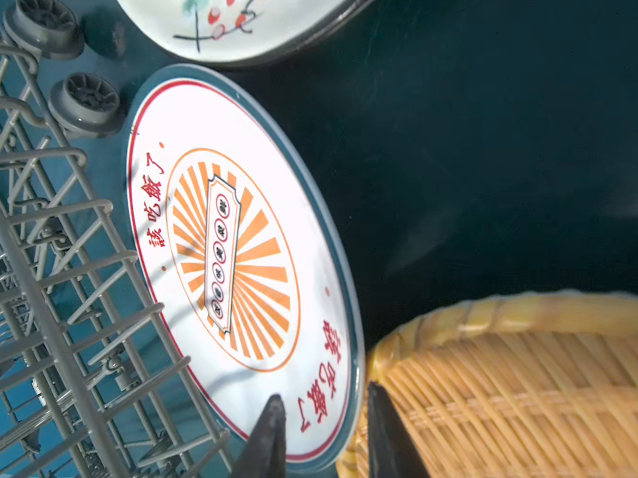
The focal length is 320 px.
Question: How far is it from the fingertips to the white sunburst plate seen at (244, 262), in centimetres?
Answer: 7.2 cm

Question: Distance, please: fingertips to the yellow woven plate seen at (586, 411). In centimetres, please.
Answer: 7.0 cm

